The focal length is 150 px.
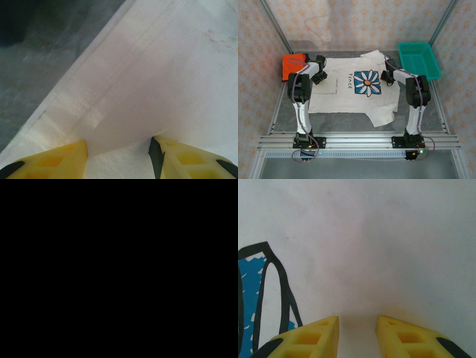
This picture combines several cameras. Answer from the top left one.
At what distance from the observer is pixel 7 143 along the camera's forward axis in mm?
96

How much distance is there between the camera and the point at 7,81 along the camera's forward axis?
88 millimetres

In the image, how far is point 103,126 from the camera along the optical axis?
9.0 cm

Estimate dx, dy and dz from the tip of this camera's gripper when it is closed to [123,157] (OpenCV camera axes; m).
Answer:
(0.003, 0.009, 0.000)

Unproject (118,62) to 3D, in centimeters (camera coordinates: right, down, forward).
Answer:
(0.1, -1.5, 8.2)

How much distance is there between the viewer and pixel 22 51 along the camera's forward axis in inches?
3.31

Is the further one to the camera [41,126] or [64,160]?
[41,126]

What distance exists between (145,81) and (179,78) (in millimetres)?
19

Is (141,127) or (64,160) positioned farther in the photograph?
(141,127)

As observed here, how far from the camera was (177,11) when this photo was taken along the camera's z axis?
0.077 metres

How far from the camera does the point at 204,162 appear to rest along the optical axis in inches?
2.42

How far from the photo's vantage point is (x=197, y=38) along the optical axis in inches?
3.10

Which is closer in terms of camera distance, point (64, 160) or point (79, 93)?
point (64, 160)

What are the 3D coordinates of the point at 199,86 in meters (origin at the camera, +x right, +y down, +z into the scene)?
(0.047, -0.002, 0.083)

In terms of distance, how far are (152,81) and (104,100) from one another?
0.030 metres

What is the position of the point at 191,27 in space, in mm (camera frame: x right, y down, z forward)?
(40, -34, 78)

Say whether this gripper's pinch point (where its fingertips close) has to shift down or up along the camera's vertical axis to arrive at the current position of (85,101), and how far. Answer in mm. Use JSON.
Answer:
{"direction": "up", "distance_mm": 28}

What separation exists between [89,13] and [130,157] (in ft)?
0.292

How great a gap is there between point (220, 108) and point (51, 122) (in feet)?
0.338

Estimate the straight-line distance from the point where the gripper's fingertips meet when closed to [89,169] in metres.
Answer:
0.027

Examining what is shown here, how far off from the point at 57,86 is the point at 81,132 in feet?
0.103

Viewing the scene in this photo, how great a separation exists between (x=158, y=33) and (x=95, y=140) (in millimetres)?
73

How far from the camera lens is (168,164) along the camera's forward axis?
0.064 meters

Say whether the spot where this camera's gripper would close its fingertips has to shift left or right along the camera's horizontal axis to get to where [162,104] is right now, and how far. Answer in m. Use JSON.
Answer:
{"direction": "right", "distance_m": 0.025}

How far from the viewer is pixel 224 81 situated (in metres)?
0.082
